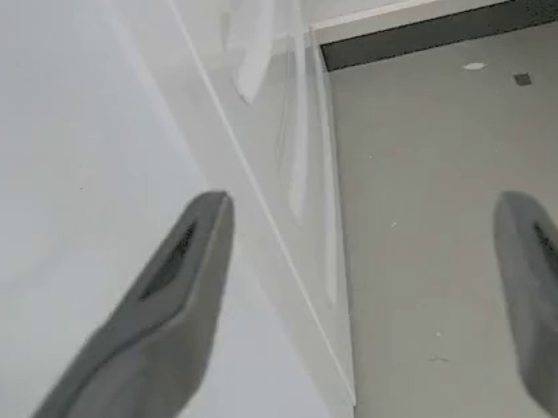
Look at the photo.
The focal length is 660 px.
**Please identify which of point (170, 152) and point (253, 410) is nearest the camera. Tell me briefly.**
Closer: point (170, 152)

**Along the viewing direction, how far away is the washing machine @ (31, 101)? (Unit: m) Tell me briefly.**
Roughly 0.240m from the viewpoint.

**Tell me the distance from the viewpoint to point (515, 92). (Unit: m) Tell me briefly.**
0.719m or so.

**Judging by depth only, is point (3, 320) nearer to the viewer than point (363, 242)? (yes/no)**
Yes.

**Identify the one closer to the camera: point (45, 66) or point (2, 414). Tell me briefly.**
Point (45, 66) is in front.

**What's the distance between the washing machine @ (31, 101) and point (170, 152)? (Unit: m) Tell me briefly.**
About 0.051m.

